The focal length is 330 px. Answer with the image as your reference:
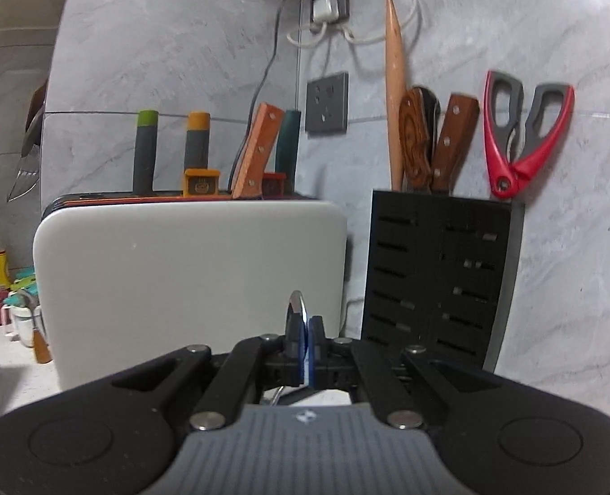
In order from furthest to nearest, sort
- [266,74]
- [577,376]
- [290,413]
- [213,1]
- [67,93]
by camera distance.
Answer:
1. [266,74]
2. [213,1]
3. [67,93]
4. [577,376]
5. [290,413]

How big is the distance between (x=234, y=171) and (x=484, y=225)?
0.319m

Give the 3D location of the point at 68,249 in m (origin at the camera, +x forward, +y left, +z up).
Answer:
(0.234, 0.201, -0.003)

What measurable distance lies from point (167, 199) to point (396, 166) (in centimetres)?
24.5

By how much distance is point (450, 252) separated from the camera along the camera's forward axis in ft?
0.982

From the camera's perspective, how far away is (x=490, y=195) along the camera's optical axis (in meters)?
0.303

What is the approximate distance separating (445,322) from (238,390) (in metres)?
0.289

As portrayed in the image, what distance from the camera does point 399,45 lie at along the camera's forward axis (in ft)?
1.070

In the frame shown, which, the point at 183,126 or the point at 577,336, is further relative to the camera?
the point at 183,126

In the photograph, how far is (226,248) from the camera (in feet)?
1.104

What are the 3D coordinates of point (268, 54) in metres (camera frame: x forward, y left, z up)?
(0.481, 0.060, 0.314)

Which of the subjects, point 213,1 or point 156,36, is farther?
point 213,1

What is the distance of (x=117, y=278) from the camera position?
0.877 feet

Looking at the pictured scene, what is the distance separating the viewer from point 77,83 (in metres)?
0.315

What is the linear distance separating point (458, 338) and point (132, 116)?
464 mm

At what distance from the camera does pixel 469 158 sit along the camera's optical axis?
321mm

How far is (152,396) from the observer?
2.42 inches

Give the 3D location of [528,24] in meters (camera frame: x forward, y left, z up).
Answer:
(0.233, -0.232, 0.232)

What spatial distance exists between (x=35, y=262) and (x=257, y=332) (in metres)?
0.254

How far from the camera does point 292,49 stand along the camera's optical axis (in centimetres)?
50.5

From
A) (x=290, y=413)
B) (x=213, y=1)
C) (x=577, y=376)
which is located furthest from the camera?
(x=213, y=1)

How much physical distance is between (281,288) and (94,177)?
0.276m

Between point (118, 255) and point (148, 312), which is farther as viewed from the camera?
point (148, 312)
